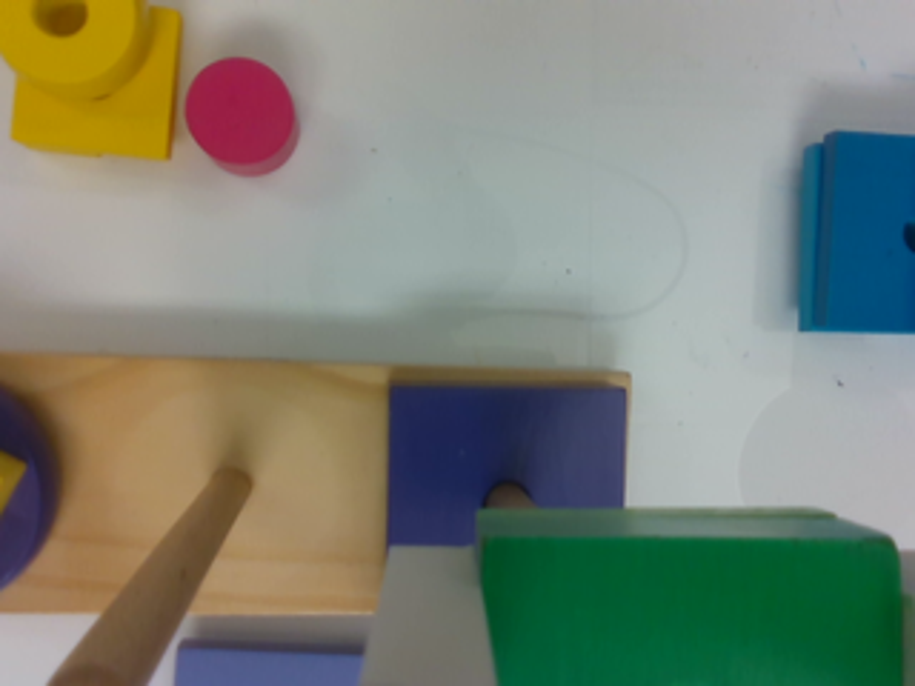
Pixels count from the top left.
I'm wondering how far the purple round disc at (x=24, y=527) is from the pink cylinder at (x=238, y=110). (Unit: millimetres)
Estimated: 148 mm.
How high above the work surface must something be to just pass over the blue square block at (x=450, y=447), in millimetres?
Its top is 37 mm up.
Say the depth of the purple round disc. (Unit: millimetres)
Close to 275 mm.
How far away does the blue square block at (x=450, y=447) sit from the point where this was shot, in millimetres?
It's roughly 287 mm from the lens.
